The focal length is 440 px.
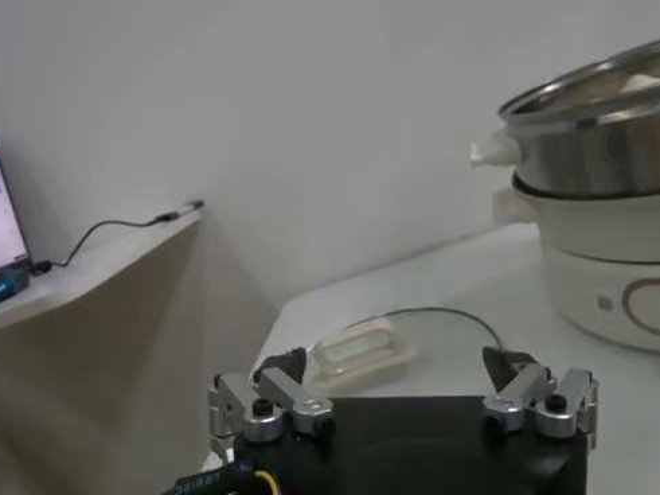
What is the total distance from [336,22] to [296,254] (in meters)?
0.380

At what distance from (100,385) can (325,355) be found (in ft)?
2.285

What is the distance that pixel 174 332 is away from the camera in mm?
879

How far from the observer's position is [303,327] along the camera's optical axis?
0.678 meters

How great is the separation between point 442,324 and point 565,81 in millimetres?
311

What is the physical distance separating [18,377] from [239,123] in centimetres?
71.3

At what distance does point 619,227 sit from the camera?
0.311 metres

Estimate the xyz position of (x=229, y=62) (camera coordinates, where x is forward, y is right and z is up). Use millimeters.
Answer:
(710, -156, 288)

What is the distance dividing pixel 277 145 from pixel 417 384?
46.3 centimetres

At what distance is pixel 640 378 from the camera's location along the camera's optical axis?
0.326m

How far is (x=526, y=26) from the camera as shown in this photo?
2.084 feet

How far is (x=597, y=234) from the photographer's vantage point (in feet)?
1.078

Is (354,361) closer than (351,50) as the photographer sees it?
Yes

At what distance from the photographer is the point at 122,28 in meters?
0.715

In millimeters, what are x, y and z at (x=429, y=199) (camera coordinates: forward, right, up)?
(738, 168, 80)

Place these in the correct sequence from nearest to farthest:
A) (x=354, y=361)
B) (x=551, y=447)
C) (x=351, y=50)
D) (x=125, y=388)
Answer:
(x=551, y=447) → (x=354, y=361) → (x=351, y=50) → (x=125, y=388)

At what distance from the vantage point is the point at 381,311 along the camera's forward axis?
621 mm

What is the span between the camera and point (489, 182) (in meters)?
0.716

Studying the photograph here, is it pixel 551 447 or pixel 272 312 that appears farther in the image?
pixel 272 312

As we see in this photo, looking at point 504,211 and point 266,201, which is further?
point 266,201

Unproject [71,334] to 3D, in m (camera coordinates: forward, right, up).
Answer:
(0.905, -0.502, -0.170)

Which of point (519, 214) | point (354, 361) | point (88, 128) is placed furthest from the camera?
point (88, 128)

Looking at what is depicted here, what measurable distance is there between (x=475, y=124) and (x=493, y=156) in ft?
1.084
